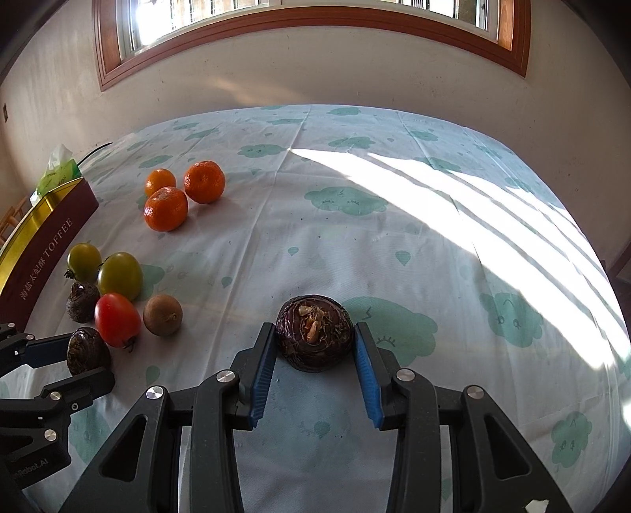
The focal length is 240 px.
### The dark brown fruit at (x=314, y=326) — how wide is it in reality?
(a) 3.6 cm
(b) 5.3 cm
(a) 3.6 cm

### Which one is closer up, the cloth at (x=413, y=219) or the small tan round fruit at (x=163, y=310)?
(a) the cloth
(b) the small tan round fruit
(b) the small tan round fruit

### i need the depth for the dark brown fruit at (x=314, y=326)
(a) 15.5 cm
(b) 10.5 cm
(b) 10.5 cm

